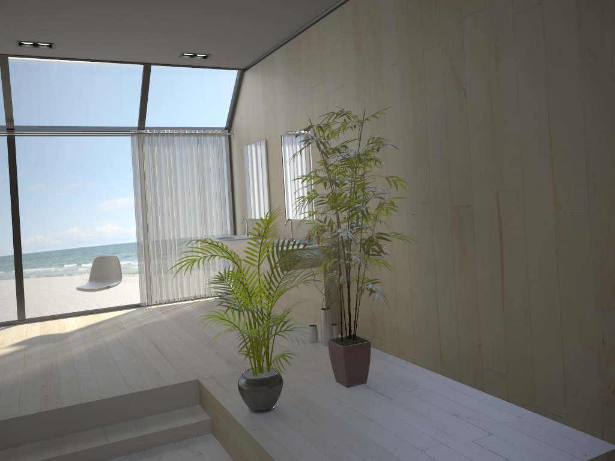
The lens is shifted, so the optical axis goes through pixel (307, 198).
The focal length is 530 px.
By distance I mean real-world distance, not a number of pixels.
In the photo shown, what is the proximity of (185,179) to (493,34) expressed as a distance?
446 centimetres

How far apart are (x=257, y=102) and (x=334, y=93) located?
68.5 inches

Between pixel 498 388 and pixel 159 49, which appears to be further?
pixel 159 49

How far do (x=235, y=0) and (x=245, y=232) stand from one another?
312cm

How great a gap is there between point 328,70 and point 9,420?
3375 millimetres

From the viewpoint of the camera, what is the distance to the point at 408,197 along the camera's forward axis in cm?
364

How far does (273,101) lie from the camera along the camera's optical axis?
220 inches

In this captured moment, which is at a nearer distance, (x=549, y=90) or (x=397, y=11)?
(x=549, y=90)

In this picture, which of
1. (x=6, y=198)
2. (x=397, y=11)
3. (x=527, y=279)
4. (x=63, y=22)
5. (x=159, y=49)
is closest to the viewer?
(x=527, y=279)

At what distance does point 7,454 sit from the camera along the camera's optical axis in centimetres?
302

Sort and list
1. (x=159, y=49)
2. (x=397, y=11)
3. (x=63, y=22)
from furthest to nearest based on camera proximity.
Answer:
(x=159, y=49) → (x=63, y=22) → (x=397, y=11)

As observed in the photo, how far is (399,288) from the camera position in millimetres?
3787

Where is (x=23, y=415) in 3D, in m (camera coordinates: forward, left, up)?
(3.14, 1.68, -1.28)

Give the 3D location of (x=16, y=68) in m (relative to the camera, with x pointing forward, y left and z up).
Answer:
(14.87, 8.14, 3.65)

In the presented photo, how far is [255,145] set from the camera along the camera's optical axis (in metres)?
6.05

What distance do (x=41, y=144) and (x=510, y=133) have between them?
1507 centimetres

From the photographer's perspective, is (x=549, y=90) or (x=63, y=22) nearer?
(x=549, y=90)

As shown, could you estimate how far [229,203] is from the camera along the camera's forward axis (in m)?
6.75

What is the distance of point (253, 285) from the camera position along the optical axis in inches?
115

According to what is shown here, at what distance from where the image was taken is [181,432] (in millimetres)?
3280

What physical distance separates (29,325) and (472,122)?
16.6 feet

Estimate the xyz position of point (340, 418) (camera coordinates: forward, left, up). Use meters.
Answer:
(2.84, -0.18, -1.18)

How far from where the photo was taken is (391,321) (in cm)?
389
